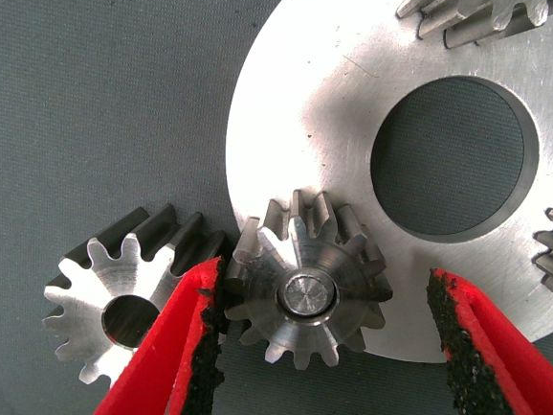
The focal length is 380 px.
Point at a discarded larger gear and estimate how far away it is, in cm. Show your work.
Location: (306, 270)
Endpoints: (243, 319), (373, 242)
Apparent size = √((373 - 243)² + (319 - 242)²) = 151 px
True size ≈ 3.7 cm
Distance = focal length × true size / apparent size = 380 × 3.7 / 151 = 9.3 cm
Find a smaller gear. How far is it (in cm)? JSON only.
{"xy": [110, 294], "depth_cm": 9.5}
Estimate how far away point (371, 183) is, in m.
0.116
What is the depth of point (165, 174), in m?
0.122
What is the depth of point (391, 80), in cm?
10.1
